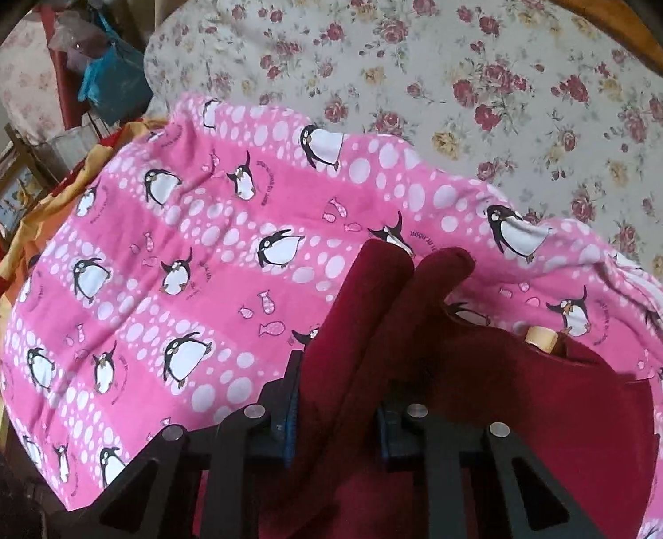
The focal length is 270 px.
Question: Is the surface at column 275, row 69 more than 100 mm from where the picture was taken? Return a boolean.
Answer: true

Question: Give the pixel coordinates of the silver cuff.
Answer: I can't spot any silver cuff.

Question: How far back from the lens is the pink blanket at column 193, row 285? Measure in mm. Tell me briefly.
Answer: About 259 mm.

